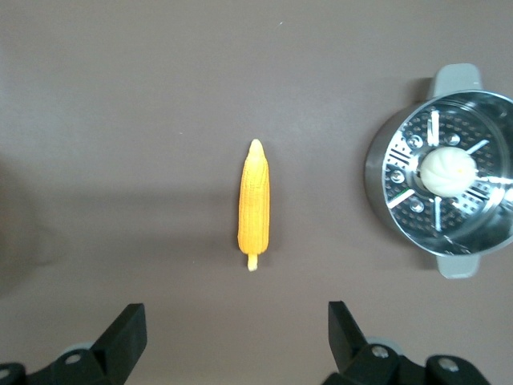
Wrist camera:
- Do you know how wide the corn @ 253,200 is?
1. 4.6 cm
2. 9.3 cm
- 1. 4.6 cm
